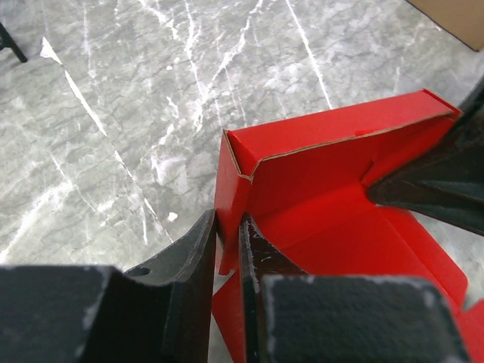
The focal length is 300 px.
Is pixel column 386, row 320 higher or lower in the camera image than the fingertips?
Pixel column 386, row 320 is lower in the camera image.
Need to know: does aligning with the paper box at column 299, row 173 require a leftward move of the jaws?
no
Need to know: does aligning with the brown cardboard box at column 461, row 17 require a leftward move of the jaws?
no
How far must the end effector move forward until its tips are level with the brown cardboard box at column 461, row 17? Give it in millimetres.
230mm from the fingertips.
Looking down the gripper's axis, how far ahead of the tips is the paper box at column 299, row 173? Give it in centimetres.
It's 2.6cm.
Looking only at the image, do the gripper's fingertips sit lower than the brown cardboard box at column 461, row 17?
Yes.
